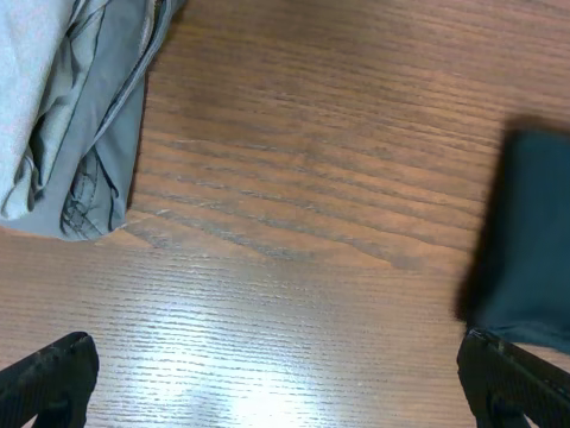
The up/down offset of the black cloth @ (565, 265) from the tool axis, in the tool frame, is 8 cm down.
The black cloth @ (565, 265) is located 27 cm from the end effector's fingertips.
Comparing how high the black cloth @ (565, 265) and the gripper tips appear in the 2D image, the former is higher.
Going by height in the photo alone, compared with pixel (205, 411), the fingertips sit higher.
